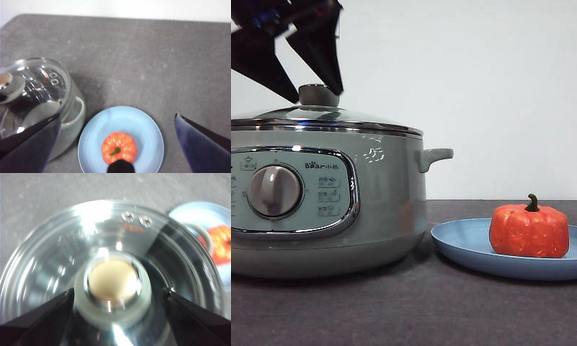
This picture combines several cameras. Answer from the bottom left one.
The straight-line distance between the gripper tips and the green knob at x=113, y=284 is 10 millimetres.
